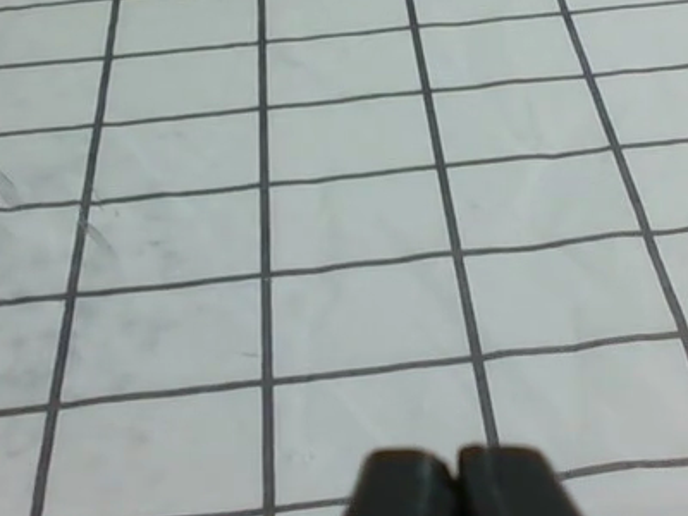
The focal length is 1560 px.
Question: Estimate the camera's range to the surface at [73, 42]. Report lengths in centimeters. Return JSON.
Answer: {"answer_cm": 50}

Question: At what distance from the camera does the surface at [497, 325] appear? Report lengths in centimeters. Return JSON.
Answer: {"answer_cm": 38}

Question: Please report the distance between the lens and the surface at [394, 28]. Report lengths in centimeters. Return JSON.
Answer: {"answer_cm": 50}

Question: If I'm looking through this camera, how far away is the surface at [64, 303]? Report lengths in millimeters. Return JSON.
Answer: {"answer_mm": 396}

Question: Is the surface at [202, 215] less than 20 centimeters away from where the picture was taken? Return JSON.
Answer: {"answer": false}

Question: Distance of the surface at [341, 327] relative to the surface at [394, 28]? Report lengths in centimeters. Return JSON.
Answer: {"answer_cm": 15}

